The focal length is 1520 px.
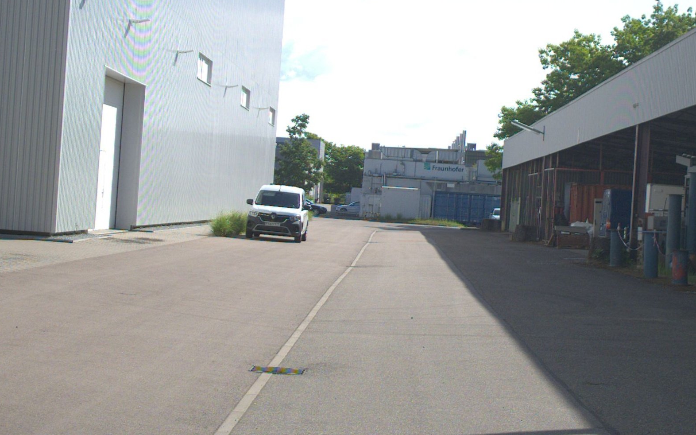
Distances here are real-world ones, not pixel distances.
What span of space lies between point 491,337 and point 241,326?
9.49 feet

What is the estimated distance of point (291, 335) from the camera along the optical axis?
17.1m

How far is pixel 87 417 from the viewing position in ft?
33.5

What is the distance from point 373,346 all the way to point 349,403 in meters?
4.64

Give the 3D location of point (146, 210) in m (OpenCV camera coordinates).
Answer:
(-6.12, -0.21, 46.06)

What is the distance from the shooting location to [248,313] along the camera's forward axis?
1943 centimetres

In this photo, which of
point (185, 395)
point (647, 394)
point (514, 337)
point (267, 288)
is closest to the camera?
point (185, 395)

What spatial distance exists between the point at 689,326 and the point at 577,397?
8908 millimetres

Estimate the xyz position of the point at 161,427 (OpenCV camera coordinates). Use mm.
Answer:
(-1240, 1392, 10119)

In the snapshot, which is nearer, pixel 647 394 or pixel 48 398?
pixel 48 398

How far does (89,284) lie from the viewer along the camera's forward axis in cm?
2152

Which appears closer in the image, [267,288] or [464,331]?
[464,331]

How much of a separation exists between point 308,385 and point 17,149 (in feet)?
77.6

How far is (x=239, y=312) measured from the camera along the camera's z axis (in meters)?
19.6

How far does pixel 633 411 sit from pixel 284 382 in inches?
122

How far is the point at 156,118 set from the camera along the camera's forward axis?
46.0 meters

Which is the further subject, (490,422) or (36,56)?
(36,56)

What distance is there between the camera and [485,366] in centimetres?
1444

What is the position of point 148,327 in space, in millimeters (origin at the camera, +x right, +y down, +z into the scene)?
(-2175, 1190, 16591)

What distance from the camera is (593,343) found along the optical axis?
17.2 meters

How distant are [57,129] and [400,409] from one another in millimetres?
24956

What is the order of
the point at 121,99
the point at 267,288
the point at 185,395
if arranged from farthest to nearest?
the point at 121,99
the point at 267,288
the point at 185,395

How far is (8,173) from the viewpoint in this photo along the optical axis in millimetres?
35127
